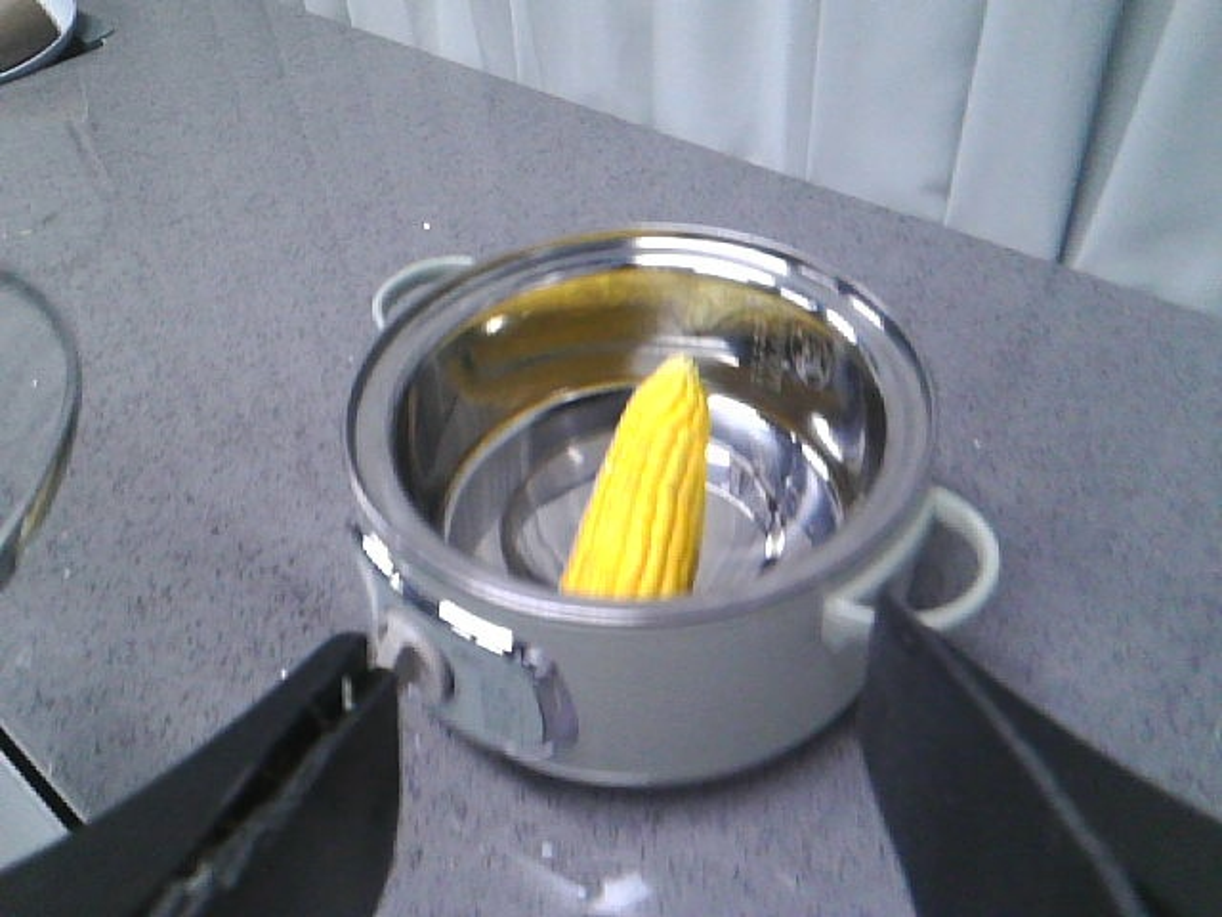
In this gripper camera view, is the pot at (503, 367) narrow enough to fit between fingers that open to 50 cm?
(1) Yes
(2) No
1

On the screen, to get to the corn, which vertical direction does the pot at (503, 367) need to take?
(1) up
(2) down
2

